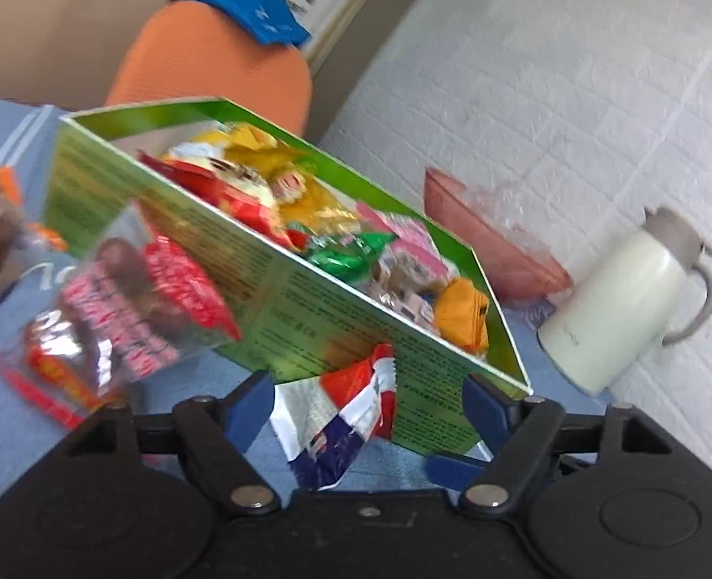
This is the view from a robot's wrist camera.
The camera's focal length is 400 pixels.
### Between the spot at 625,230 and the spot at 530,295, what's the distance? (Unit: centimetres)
Around 21.2 cm, point to point.

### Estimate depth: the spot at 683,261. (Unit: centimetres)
Close to 35.1 cm.

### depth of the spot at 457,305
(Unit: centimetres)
The depth is 22.6 cm.

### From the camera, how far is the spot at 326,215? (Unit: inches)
I'd estimate 10.3 in.

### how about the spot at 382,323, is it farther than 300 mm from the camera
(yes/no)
no

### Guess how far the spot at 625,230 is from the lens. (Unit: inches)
Looks like 19.4 in.

